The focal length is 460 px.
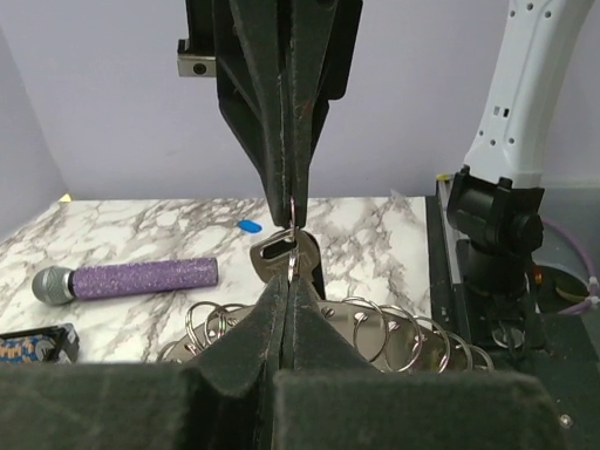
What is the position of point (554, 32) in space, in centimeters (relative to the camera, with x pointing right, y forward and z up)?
(21.5, 38.1, 16.3)

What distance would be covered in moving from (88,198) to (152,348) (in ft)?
1.848

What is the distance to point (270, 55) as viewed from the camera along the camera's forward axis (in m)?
0.159

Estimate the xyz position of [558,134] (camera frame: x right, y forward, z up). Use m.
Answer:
(0.405, 0.706, 0.142)

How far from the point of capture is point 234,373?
7.5cm

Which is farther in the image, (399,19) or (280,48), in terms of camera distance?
(399,19)

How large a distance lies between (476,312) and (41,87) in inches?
33.01

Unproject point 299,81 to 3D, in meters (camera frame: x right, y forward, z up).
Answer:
(0.000, 0.160, 0.050)

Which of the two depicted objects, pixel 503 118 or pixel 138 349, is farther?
pixel 138 349

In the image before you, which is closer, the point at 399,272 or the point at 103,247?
the point at 399,272

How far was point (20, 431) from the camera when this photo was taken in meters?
0.032

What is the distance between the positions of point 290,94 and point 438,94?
62.9 centimetres

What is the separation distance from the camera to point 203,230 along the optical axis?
0.749 meters

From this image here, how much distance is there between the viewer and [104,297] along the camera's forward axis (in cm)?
60.3

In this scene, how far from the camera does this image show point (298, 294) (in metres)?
0.126

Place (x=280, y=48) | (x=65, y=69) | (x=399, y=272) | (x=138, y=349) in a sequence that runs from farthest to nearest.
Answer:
1. (x=65, y=69)
2. (x=399, y=272)
3. (x=138, y=349)
4. (x=280, y=48)

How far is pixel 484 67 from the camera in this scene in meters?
0.694

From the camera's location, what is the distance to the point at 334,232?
0.693 m

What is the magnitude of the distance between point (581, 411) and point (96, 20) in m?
0.862

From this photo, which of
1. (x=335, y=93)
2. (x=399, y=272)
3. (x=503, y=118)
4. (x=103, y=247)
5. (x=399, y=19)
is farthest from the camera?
(x=103, y=247)

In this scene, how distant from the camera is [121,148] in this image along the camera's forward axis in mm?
890

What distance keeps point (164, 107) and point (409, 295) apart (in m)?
0.555

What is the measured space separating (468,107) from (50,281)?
658 mm
